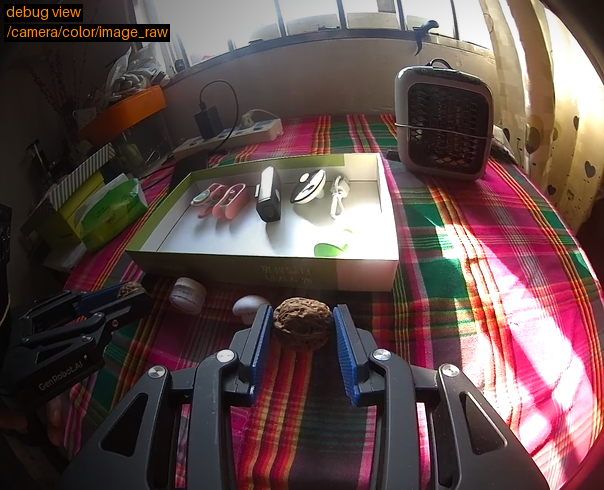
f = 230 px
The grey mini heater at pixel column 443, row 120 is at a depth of 18.1cm.
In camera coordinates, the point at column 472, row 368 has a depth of 10.2cm.
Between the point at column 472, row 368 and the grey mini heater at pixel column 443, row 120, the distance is 23.1cm.
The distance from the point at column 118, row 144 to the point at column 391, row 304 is 66.4cm.
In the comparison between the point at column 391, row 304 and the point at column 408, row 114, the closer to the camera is the point at column 391, row 304.
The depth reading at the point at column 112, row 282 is 21.7cm.
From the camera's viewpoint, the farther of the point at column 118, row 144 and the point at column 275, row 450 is the point at column 118, row 144.
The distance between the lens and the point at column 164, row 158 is 52.4cm.
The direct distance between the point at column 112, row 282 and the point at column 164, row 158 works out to 45.1cm.
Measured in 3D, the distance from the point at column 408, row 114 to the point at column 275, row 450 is 30.7cm.
